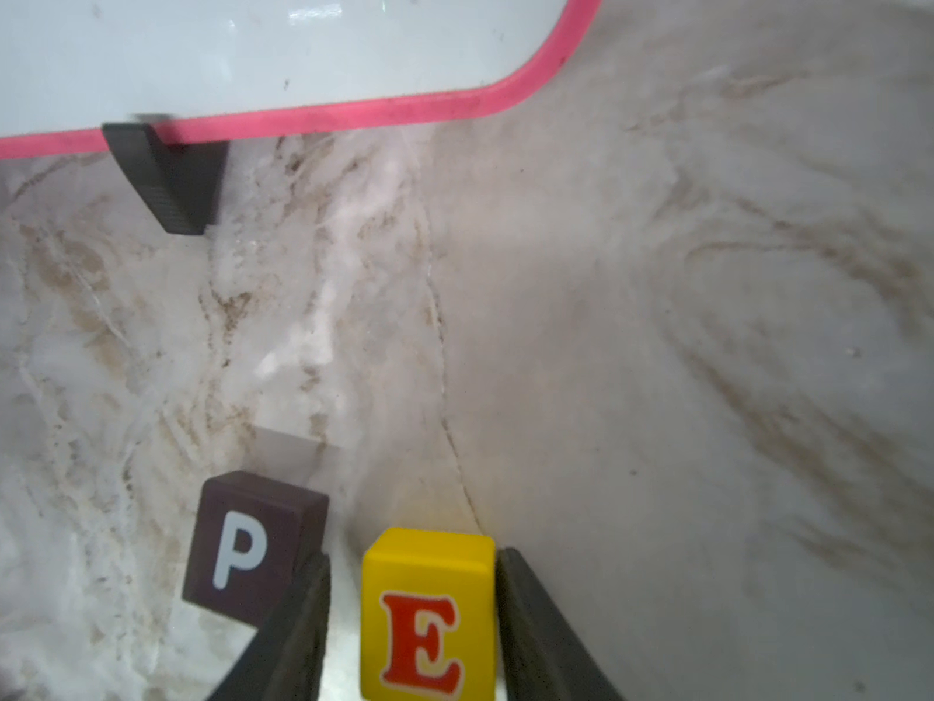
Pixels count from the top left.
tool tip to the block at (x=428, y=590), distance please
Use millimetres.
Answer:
I'd put it at 14 mm.
